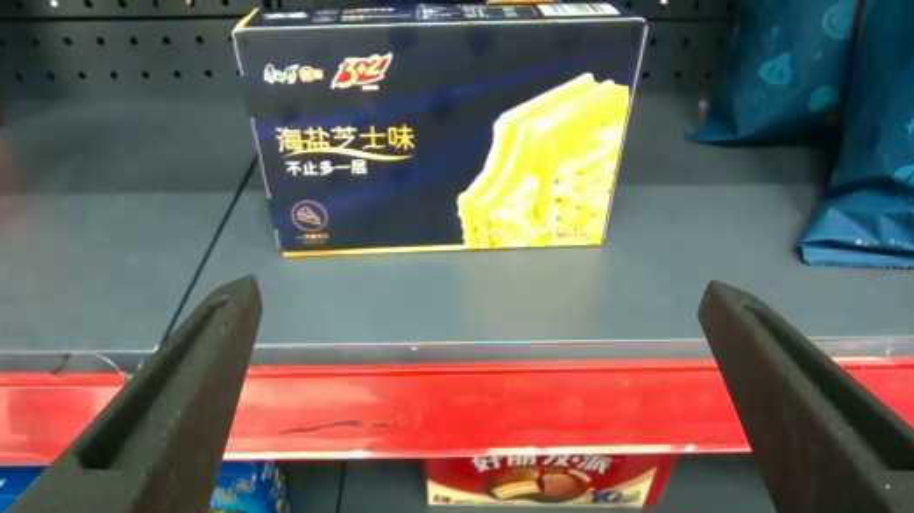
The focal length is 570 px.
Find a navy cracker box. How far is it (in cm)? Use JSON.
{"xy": [438, 130], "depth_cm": 28.3}
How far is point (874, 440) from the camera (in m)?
0.082
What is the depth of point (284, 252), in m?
0.312
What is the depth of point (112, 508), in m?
0.069
